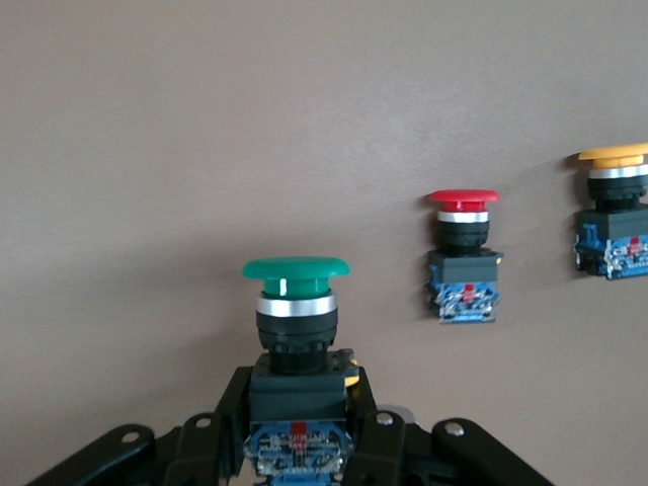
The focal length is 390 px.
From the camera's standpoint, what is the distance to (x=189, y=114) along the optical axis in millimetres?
236

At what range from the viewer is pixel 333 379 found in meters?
0.131

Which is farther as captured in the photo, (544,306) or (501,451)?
(544,306)

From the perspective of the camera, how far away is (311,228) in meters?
0.246

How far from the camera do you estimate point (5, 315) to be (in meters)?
0.246

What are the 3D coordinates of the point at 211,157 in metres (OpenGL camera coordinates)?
(-0.070, 0.053, -0.239)

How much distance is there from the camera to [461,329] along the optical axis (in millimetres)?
256

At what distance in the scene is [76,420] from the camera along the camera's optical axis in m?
0.255

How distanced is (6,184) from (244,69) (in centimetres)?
16.2

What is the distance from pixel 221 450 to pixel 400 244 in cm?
17.1

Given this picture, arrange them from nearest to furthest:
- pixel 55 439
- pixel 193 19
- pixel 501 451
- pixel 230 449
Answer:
pixel 501 451 → pixel 230 449 → pixel 193 19 → pixel 55 439

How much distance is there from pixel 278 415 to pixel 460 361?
167 mm

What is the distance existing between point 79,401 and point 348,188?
22.3 cm

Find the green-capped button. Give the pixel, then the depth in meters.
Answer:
(296, 304), 0.130 meters

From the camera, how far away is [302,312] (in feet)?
0.426

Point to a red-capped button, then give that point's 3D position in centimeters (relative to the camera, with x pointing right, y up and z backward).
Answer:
(464, 253), at (8.0, -0.5, -22.7)

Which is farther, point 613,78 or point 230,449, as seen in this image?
point 613,78

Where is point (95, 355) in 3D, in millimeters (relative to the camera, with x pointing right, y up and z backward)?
(-149, -72, -251)

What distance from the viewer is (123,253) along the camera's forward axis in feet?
0.802
